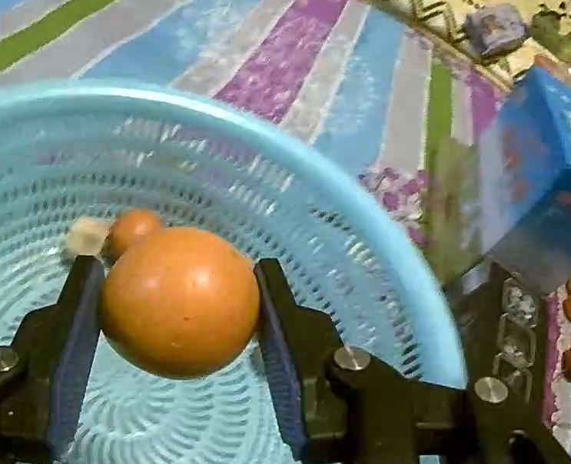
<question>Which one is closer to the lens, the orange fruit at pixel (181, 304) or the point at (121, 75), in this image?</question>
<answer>The orange fruit at pixel (181, 304).</answer>
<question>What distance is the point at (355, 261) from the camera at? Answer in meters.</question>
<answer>Approx. 0.320 m.</answer>
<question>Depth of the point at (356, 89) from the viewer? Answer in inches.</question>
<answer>Approx. 23.1 in.</answer>
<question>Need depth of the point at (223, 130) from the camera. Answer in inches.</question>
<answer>Approx. 12.7 in.</answer>
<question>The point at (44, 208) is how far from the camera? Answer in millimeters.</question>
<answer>Approx. 302 mm.</answer>
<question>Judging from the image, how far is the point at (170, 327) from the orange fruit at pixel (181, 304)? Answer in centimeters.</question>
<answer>Approx. 0.5 cm.</answer>
